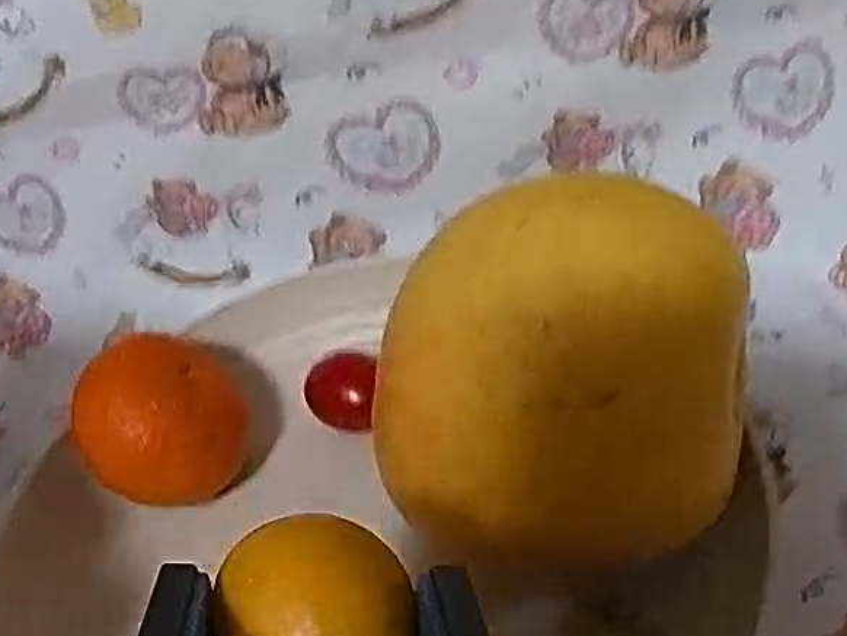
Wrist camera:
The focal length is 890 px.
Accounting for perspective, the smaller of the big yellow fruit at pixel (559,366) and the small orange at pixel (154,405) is the small orange.
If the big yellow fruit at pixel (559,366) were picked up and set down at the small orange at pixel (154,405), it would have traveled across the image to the left.
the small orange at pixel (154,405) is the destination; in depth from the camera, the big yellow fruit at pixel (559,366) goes farther
